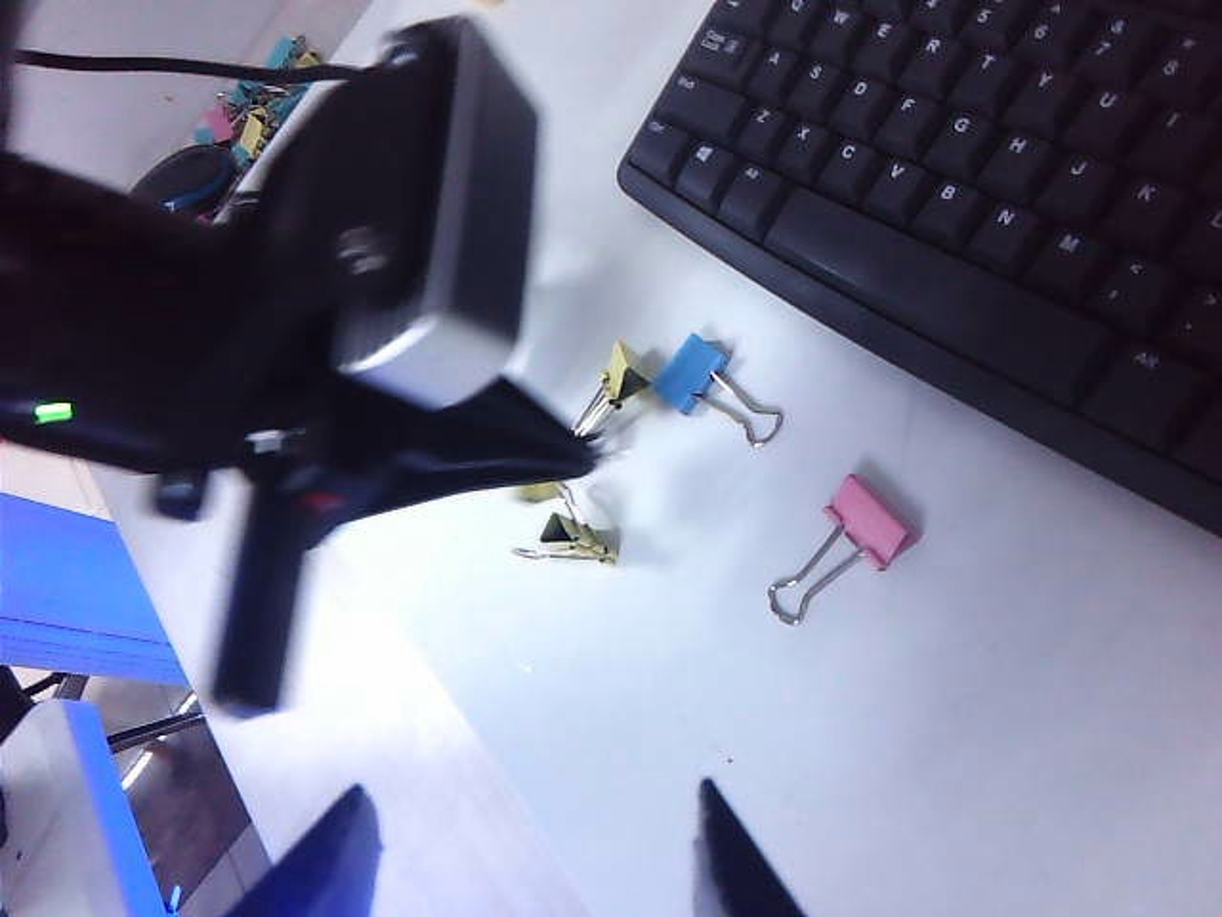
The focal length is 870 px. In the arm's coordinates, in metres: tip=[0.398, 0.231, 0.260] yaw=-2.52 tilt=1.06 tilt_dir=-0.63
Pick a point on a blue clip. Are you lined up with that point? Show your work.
Blue clip: pixel (684, 381)
Spot straight below the gripper: (902, 837)
Offset right in the picture: about -0.055 m
Offset up in the picture: about 0.145 m
Picture right, in the arm's axes = (cos(yaw), sin(yaw)) = (cos(-2.52), sin(-2.52)) = (-0.813, -0.582)
Picture up, in the arm's axes = (-sin(yaw), cos(yaw)) = (0.582, -0.813)
Move = offset right * picture right + offset up * picture up = -0.055 * (-0.813, -0.582) + 0.145 * (0.582, -0.813) = (0.129, -0.086) m
Target = tip + move = (0.398, 0.231) + (0.129, -0.086) = (0.527, 0.145) m
Length of the move = sqrt(0.129^2 + (-0.086)^2) = 0.155 m
Lined up (within 0.02 m)? 0.155 >= 0.02, so no
